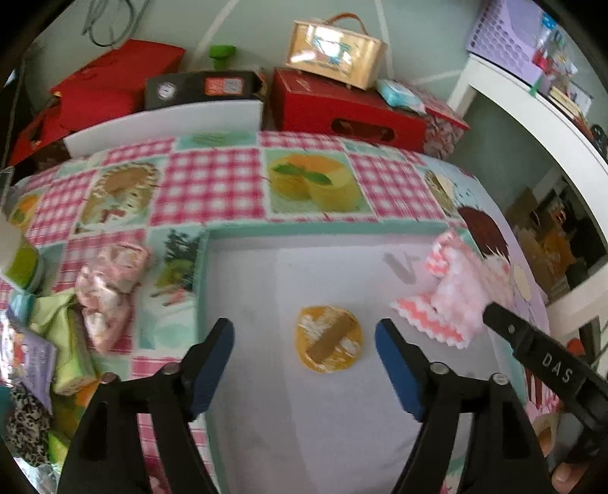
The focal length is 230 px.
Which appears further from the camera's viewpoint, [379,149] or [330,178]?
[379,149]

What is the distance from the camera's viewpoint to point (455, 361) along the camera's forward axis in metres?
0.178

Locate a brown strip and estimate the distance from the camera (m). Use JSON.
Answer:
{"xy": [328, 339], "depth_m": 0.156}

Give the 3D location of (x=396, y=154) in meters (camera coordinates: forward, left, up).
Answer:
(0.355, -0.164, 0.189)

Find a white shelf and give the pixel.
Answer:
(532, 114)

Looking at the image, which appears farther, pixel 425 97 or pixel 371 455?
pixel 425 97

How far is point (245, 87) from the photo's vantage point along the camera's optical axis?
297 mm

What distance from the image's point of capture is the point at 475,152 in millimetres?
768

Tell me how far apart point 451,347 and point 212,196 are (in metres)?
0.292

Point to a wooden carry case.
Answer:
(333, 49)

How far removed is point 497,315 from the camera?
129 mm

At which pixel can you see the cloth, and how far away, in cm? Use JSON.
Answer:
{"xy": [452, 289], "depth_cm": 16.6}

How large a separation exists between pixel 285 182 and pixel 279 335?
6.82 inches

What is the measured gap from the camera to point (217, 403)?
0.440 feet

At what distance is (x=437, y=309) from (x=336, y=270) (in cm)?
9.7

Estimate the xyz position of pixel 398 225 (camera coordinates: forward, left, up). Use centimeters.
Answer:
(22.2, -9.7, 3.6)

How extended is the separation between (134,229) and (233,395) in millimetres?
186

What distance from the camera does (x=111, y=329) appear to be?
128 mm

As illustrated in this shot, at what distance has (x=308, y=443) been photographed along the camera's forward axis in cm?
13.0

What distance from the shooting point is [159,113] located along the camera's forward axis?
27.0cm

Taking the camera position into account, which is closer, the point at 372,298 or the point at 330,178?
the point at 372,298
